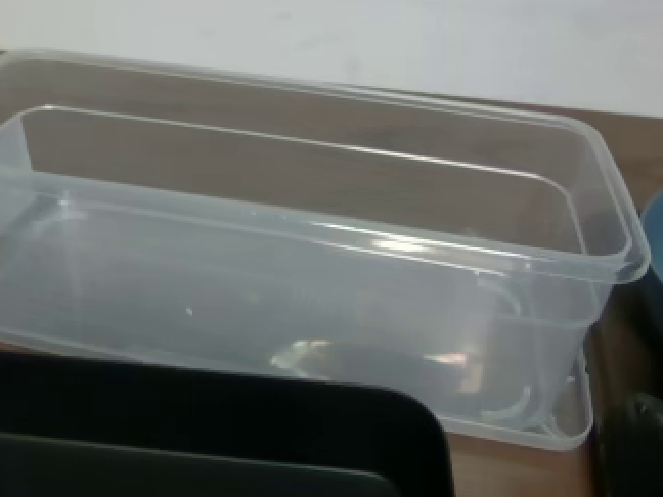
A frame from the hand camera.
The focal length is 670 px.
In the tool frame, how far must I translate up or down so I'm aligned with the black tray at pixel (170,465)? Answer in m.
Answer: 0.145 meters down
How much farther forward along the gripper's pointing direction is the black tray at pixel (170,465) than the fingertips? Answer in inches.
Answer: 4.9 inches
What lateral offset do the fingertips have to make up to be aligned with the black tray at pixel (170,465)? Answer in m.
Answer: 0.050 meters to the left
